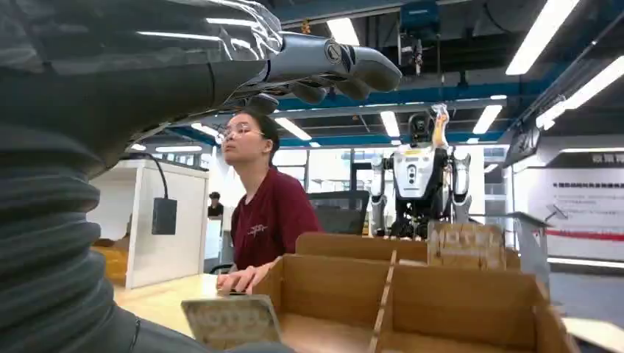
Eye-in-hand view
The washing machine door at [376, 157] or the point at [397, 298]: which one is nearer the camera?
I can't spot any washing machine door.

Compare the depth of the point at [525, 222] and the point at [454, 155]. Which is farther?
The point at [525, 222].

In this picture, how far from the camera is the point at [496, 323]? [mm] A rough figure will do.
It's about 213 mm away.

